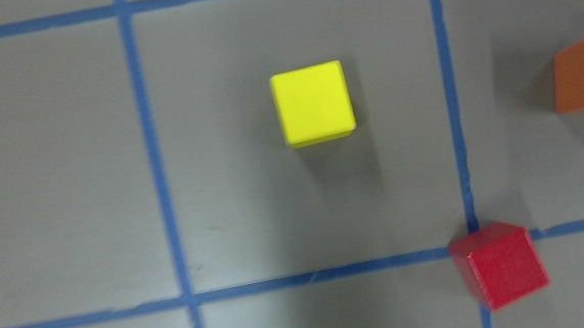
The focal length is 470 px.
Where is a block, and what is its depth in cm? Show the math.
Position in the image: (312, 97)
Opposite edges: (304, 67), (322, 142)
Size in the image = sqrt((322 - 304)^2 + (142 - 67)^2) = 77 px
Actual size: about 5.3 cm
Depth = focal length * actual size / size in the image = 470 * 5.3 / 77 = 32.4 cm
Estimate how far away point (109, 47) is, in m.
0.374
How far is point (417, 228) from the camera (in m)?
0.394
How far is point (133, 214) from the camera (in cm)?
38.5
